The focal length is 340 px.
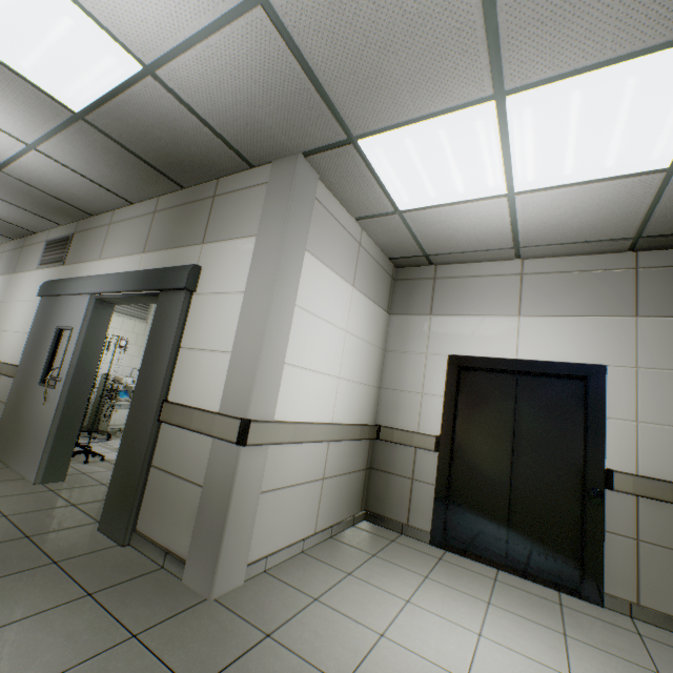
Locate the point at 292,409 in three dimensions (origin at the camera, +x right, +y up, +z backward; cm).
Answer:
(-37, -62, -286)

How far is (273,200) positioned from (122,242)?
7.85 ft

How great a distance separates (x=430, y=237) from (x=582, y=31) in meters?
2.15

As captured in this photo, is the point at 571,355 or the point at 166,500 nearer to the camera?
the point at 166,500

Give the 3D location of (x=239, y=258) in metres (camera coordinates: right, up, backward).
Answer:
(-0.83, 0.67, -2.86)

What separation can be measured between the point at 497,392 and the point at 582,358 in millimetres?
877

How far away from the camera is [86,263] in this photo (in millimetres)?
4387

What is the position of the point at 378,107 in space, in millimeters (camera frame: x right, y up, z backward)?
(273, 1505, -2215)

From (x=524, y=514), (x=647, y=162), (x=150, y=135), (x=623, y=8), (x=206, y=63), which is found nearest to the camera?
(x=623, y=8)

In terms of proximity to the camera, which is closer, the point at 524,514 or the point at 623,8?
the point at 623,8

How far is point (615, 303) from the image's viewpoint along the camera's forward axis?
3.37 metres

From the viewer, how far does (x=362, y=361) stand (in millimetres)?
3930

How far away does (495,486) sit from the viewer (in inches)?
142

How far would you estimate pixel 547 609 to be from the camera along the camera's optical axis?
2.72m

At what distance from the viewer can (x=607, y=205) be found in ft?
9.14

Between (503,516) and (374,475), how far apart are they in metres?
1.44

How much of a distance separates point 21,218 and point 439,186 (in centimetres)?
606

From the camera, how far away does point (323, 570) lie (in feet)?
9.07

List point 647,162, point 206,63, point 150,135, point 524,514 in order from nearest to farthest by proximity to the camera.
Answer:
point 206,63 → point 647,162 → point 150,135 → point 524,514

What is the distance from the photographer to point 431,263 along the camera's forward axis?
174 inches

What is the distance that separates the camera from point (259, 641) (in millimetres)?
1881

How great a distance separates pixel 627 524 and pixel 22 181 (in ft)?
23.8

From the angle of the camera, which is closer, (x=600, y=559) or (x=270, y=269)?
(x=270, y=269)
